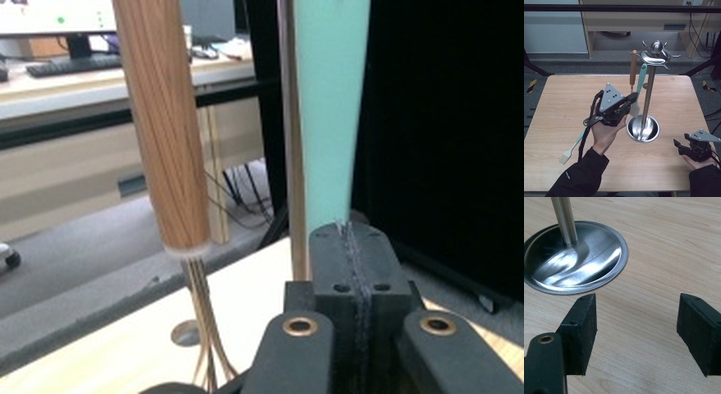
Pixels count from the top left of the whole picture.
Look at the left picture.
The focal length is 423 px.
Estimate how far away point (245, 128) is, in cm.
168.3
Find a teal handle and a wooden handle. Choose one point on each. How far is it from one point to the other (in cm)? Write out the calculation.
Teal handle: pixel (331, 100), depth ~ 9.3 cm
Wooden handle: pixel (166, 128), depth ~ 12.1 cm
Difference in the image plane ~ 4.6 cm
Depth difference = 12.1 - 9.3 = 2.8 cm
Total distance = sqrt(difference in the image plane**2 + depth difference**2) = sqrt(4.6**2 + 2.8**2) = 5.4 cm
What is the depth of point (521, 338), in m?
1.332
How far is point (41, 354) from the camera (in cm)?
128.1
